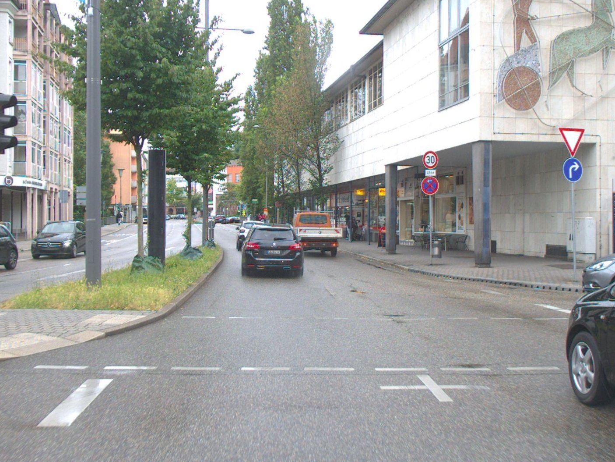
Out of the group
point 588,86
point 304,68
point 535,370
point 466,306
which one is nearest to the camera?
point 535,370

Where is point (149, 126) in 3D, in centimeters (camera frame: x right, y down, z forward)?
(-356, -224, 1579)

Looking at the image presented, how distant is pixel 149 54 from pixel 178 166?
847 centimetres

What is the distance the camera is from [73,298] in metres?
12.0

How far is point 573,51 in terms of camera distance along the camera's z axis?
2260cm

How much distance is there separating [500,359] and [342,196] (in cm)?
4689

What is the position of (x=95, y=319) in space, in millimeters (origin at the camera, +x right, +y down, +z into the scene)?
(-3203, 1270, 10688)

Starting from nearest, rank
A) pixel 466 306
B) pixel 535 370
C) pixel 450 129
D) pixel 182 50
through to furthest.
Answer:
1. pixel 535 370
2. pixel 466 306
3. pixel 182 50
4. pixel 450 129

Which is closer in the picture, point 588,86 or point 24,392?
point 24,392

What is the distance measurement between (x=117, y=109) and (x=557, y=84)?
1404cm

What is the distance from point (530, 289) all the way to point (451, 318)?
655cm

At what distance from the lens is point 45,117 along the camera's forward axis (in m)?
57.7

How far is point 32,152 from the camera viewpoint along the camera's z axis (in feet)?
166

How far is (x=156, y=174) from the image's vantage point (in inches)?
727

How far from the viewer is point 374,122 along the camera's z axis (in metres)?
39.5

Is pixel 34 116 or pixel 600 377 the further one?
pixel 34 116

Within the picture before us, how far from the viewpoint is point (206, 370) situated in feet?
24.2

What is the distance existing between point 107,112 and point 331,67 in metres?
32.2

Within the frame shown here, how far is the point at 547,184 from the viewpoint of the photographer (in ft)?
85.2

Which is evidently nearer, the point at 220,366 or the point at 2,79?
the point at 220,366

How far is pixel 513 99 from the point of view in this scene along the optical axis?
22.2 meters

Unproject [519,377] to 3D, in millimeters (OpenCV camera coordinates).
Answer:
(2121, 1391, 7119)

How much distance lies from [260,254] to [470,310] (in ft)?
24.9
